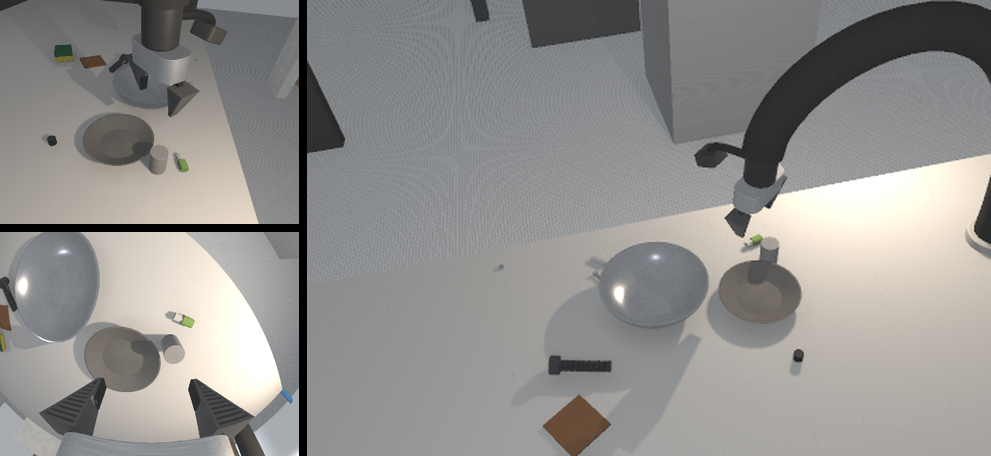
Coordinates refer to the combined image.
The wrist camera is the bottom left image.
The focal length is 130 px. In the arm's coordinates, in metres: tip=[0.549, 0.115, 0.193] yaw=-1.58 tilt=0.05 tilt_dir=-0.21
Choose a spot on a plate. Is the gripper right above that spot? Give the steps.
Plate: pixel (122, 358)
Spot straight below the gripper: (147, 340)
Offset right in the image ≈ -0.047 m
Offset up in the image ≈ -0.048 m
Image right, in the arm's axes = (cos(yaw), sin(yaw)) = (cos(-1.58), sin(-1.58)) = (-0.009, -1.000)
Image up, in the arm's axes = (-sin(yaw), cos(yaw)) = (1.000, -0.009)
Move = offset right × image right + offset up × image up = -0.047 × (-0.009, -1.000) + (-0.048) × (1.000, -0.009) = (-0.048, 0.047) m
Target = tip + move = (0.549, 0.115) + (-0.048, 0.047) = (0.501, 0.162) m
Length of the move = √((-0.048)² + 0.047²) = 0.067 m
Lined up (within 0.02 m)? 0.067 ≥ 0.02, so no
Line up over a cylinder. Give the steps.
Cylinder: pixel (172, 349)
Spot straight below the gripper: (147, 340)
Offset right in the image ≈ 0.038 m
Offset up in the image ≈ -0.006 m
Image right, in the arm's axes = (cos(yaw), sin(yaw)) = (cos(-1.58), sin(-1.58)) = (-0.009, -1.000)
Image up, in the arm's axes = (-sin(yaw), cos(yaw)) = (1.000, -0.009)
Move = offset right × image right + offset up × image up = 0.038 × (-0.009, -1.000) + (-0.006) × (1.000, -0.009) = (-0.006, -0.038) m
Target = tip + move = (0.549, 0.115) + (-0.006, -0.038) = (0.543, 0.077) m
Length of the move = √((-0.006)² + (-0.038)²) = 0.038 m
Lined up to begin with (within 0.02 m)? 0.038 ≥ 0.02, so no
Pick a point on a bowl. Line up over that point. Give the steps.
Bowl: pixel (57, 284)
Spot straight below the gripper: (147, 340)
Offset right in the image ≈ -0.173 m
Offset up in the image ≈ 0.102 m
Image right, in the arm's axes = (cos(yaw), sin(yaw)) = (cos(-1.58), sin(-1.58)) = (-0.009, -1.000)
Image up, in the arm's axes = (-sin(yaw), cos(yaw)) = (1.000, -0.009)
Move = offset right × image right + offset up × image up = -0.173 × (-0.009, -1.000) + 0.102 × (1.000, -0.009) = (0.104, 0.172) m
Target = tip + move = (0.549, 0.115) + (0.104, 0.172) = (0.653, 0.287) m
Length of the move = √(0.104² + 0.172²) = 0.201 m
Lined up to begin with (within 0.02 m)? 0.201 ≥ 0.02, so no
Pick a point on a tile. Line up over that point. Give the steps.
Tile: pixel (4, 317)
Spot straight below the gripper: (147, 340)
Offset right in the image ≈ -0.422 m
Offset up in the image ≈ 0.047 m
Image right, in the arm's axes = (cos(yaw), sin(yaw)) = (cos(-1.58), sin(-1.58)) = (-0.009, -1.000)
Image up, in the arm's axes = (-sin(yaw), cos(yaw)) = (1.000, -0.009)
Move = offset right × image right + offset up × image up = -0.422 × (-0.009, -1.000) + 0.047 × (1.000, -0.009) = (0.051, 0.422) m
Target = tip + move = (0.549, 0.115) + (0.051, 0.422) = (0.600, 0.537) m
Length of the move = √(0.051² + 0.422²) = 0.425 m
Lined up to begin with (within 0.02 m)? 0.425 ≥ 0.02, so no
